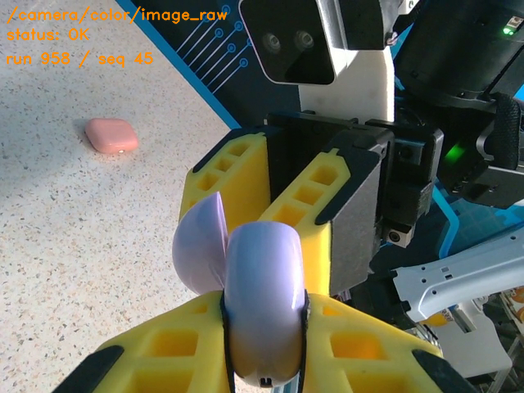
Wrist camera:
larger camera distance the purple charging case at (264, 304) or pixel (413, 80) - Pixel (413, 80)
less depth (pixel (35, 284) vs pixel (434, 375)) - Pixel (434, 375)
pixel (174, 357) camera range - 6.3 cm
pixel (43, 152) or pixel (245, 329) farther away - Pixel (43, 152)
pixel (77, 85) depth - 39.8 cm
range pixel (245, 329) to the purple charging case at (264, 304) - 0.7 cm
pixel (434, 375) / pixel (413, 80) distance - 16.7 cm
